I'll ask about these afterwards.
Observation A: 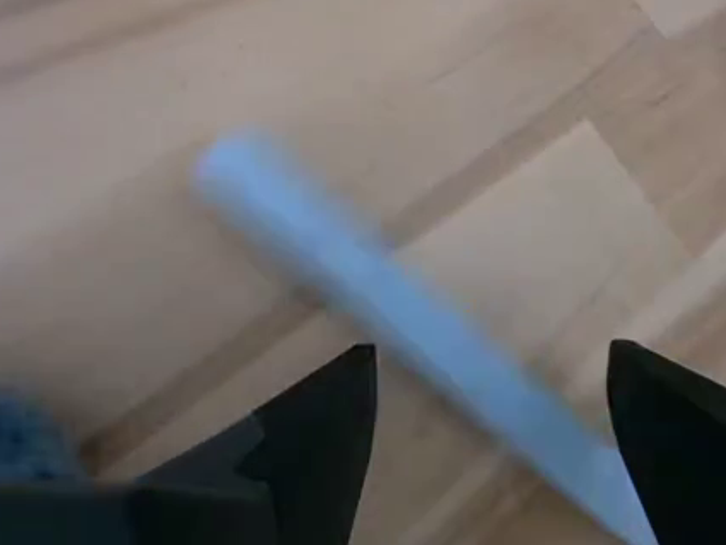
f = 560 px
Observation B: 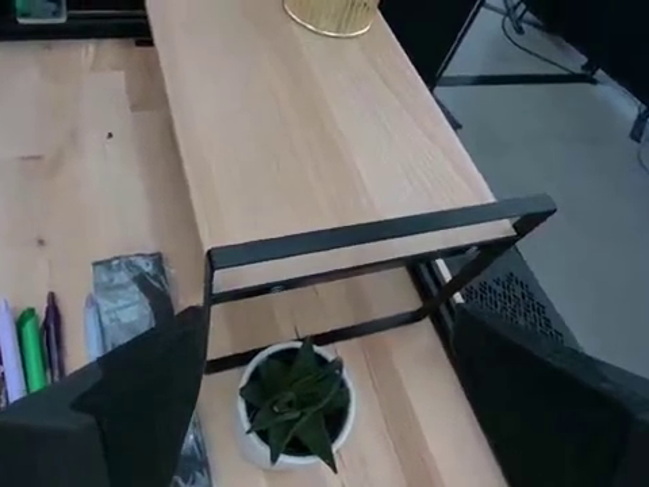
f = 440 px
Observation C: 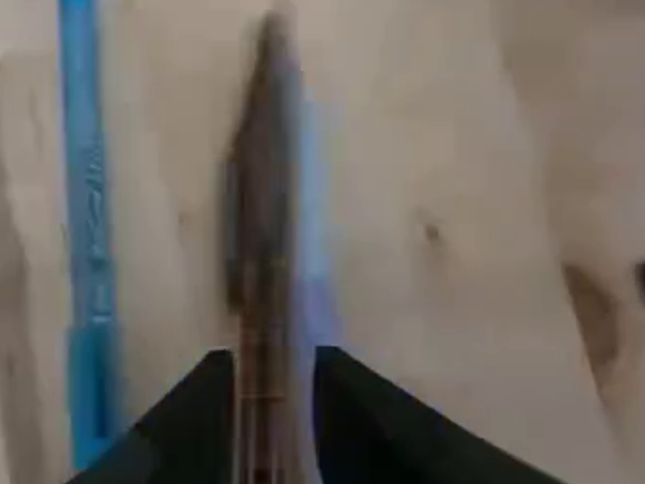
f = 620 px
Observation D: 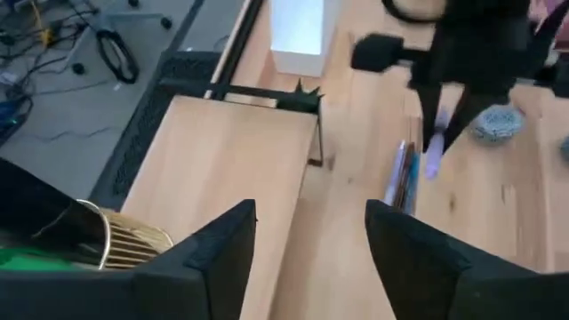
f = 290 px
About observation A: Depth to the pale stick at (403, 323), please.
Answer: 11.5 cm
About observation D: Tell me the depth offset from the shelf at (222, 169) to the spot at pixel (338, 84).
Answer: 20.7 cm
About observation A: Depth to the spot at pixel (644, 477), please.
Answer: 8.5 cm
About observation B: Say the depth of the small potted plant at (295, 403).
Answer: 26.2 cm
